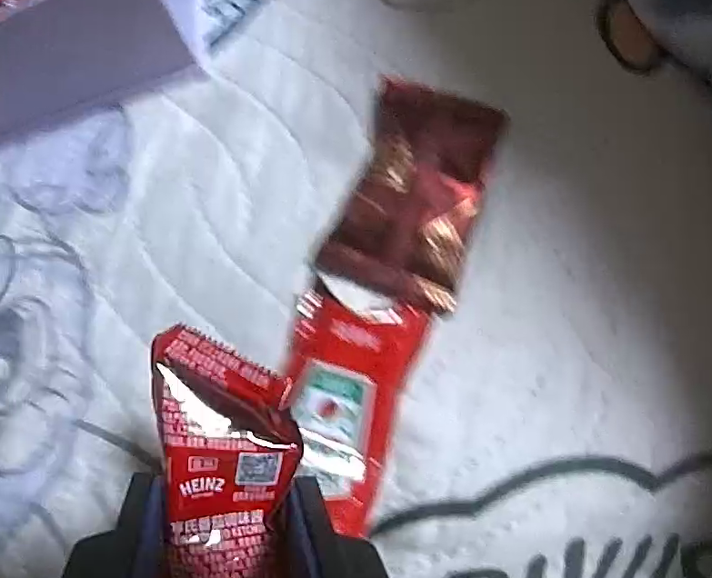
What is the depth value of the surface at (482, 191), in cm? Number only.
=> 16.5
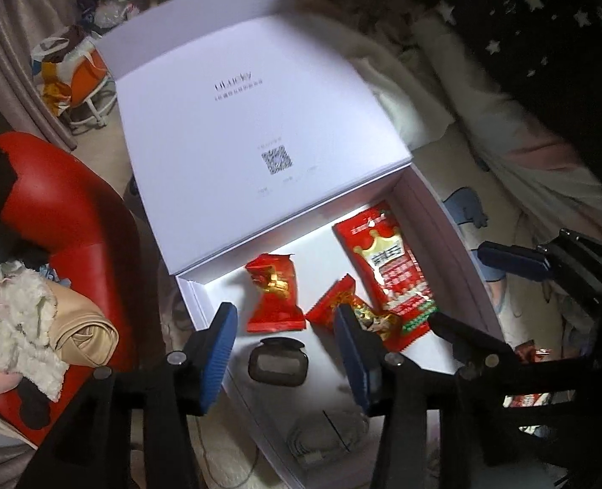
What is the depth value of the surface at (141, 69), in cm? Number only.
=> 16.7
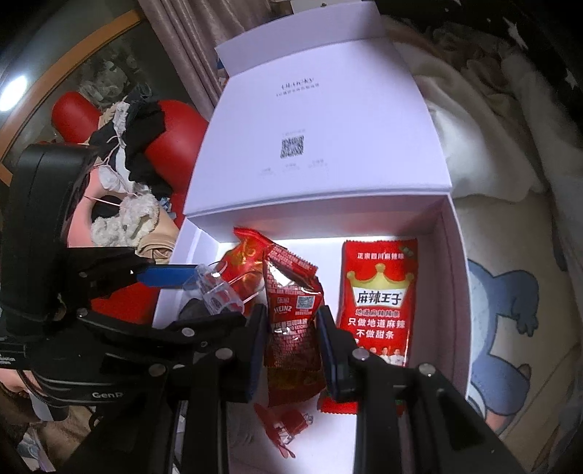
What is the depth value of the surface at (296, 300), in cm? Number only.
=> 11.4
